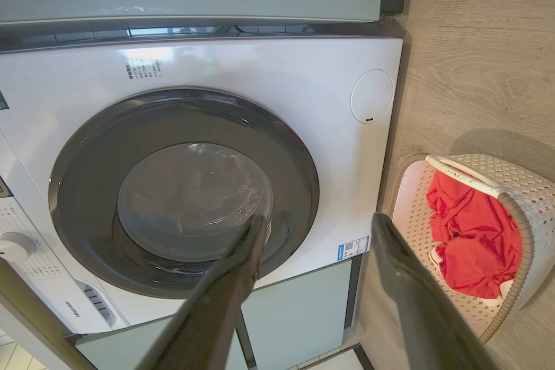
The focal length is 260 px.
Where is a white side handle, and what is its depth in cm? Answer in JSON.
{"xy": [446, 165], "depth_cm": 33.8}
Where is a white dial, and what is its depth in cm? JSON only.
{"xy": [21, 248], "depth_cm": 44.8}
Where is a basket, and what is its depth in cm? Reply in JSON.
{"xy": [537, 202], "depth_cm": 29.3}
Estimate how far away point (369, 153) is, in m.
0.643
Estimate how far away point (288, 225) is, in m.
0.620
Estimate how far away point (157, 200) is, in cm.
52.4
